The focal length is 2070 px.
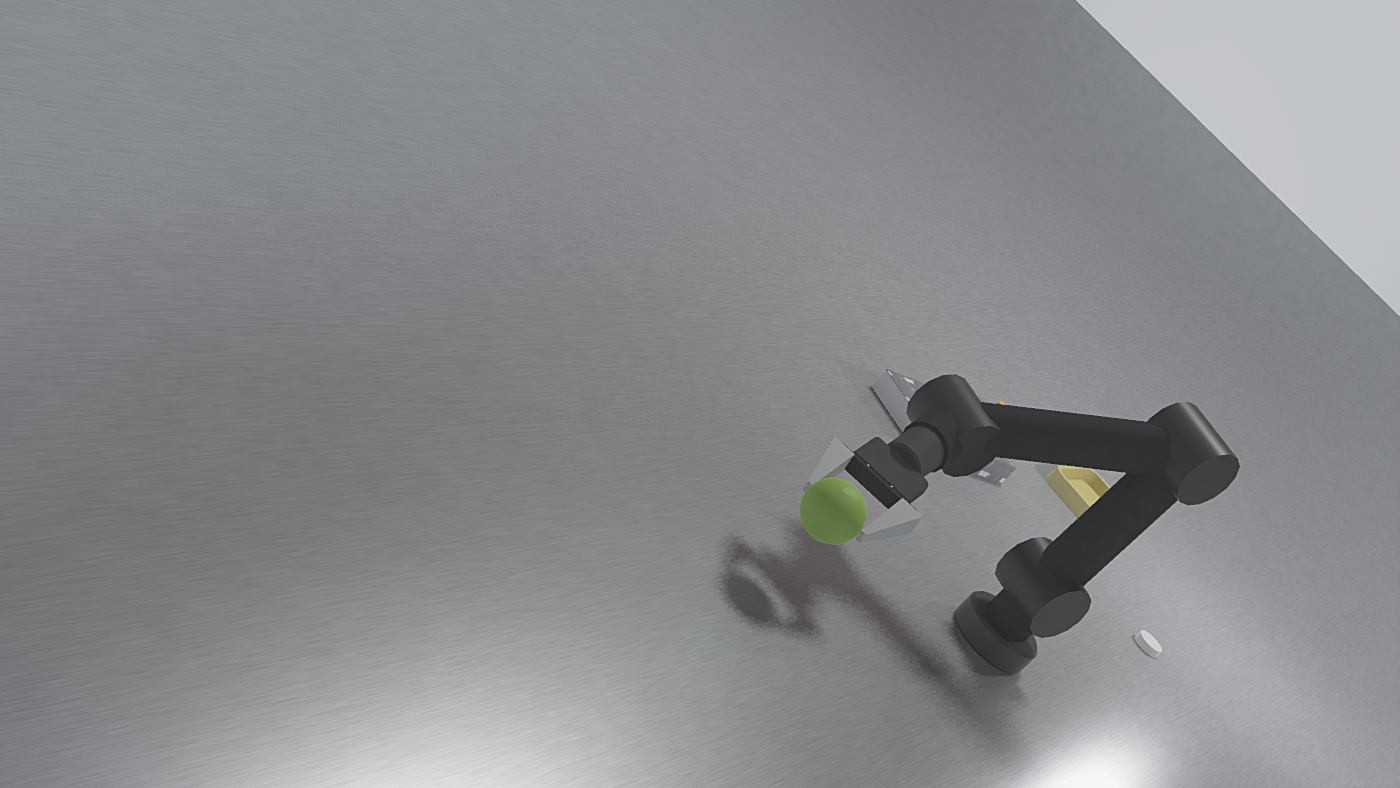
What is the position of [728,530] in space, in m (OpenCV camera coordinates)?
(0.030, 0.144, 2.190)

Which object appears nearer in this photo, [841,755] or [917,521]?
[841,755]

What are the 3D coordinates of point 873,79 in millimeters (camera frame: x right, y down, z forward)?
(357, -647, 4263)

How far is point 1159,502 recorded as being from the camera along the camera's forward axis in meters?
2.32

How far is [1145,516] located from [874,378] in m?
0.62

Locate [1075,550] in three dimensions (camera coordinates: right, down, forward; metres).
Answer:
(0.426, 0.177, 2.351)

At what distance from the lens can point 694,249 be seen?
2771 millimetres

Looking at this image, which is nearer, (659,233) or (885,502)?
(885,502)

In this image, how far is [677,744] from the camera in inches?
70.83

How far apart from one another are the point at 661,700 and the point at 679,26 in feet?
6.39

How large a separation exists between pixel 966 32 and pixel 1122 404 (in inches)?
78.83

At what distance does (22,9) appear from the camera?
78.82 inches

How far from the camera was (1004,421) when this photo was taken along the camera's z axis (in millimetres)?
2306

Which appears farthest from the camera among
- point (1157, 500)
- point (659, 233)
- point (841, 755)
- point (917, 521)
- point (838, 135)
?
point (838, 135)

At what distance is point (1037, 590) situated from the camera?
2357 mm

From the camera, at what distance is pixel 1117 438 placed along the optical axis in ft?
7.54

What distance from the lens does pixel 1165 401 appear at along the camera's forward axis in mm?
3883

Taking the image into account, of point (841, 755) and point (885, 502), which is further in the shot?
point (885, 502)

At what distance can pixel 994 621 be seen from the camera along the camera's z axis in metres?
2.40

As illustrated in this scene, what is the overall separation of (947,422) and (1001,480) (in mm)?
627

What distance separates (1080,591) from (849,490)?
1.278ft

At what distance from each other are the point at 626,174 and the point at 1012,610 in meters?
0.83

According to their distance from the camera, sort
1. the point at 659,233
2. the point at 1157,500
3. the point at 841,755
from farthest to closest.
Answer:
1. the point at 659,233
2. the point at 1157,500
3. the point at 841,755
